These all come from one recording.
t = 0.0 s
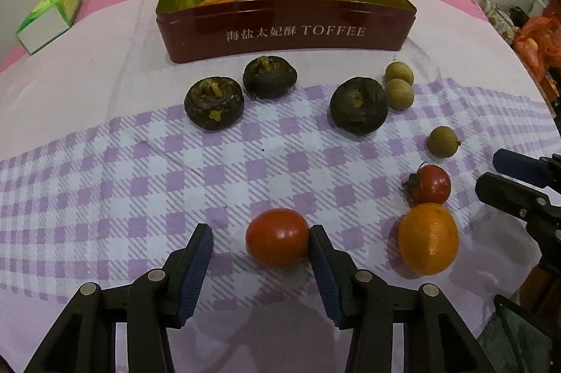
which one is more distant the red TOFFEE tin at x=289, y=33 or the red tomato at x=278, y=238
red TOFFEE tin

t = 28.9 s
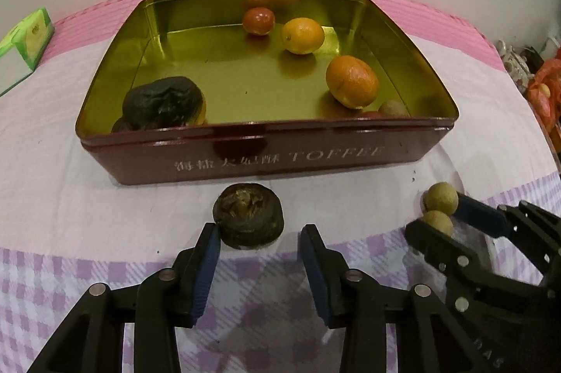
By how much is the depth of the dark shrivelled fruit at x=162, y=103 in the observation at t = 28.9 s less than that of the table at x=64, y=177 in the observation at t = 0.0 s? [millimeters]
52

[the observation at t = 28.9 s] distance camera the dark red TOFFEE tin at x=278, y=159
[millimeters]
127

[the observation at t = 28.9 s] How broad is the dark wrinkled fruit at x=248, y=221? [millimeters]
34

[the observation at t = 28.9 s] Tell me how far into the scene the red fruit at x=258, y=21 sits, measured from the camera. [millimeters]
190

